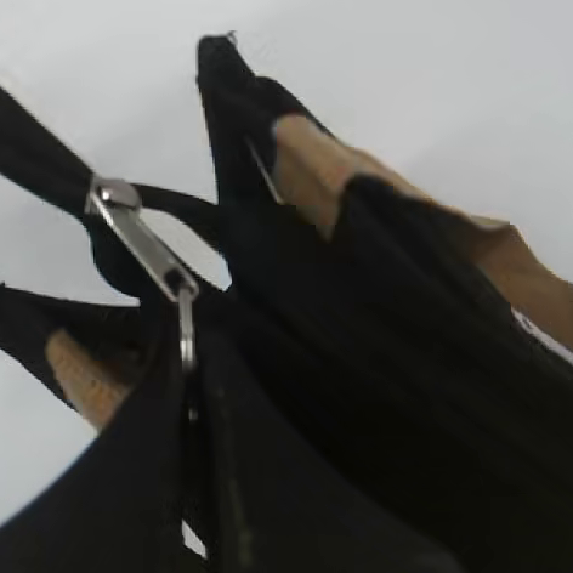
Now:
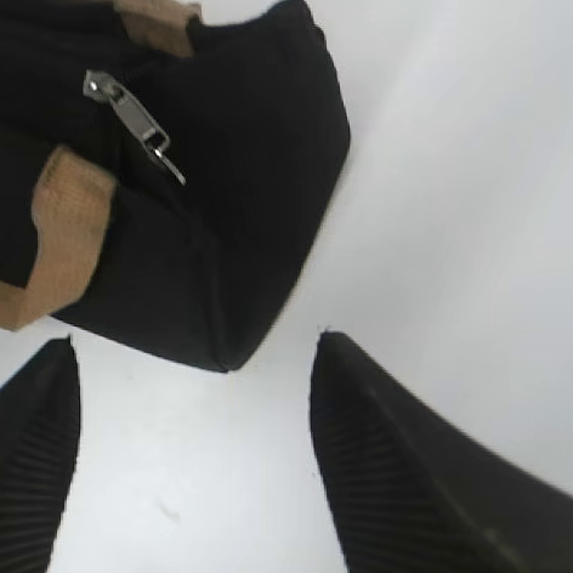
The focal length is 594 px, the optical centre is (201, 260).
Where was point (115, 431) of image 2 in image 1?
out of view
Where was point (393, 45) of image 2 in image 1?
out of view
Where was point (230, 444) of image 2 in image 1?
out of view
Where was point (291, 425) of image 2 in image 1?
out of view
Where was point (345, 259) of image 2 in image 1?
out of view
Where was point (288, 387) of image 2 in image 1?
out of view
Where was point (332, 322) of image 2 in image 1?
out of view
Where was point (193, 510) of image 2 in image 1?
out of view
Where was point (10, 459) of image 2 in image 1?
on the gripper
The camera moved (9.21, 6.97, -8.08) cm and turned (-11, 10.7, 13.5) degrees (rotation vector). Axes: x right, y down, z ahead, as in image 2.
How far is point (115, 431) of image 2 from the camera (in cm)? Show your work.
Match in image 1: out of view, so can't triangulate
Depth by eye ≈ 35.6 cm
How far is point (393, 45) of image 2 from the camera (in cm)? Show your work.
Match in image 1: out of view, so can't triangulate
Depth by eye ≈ 35.1 cm
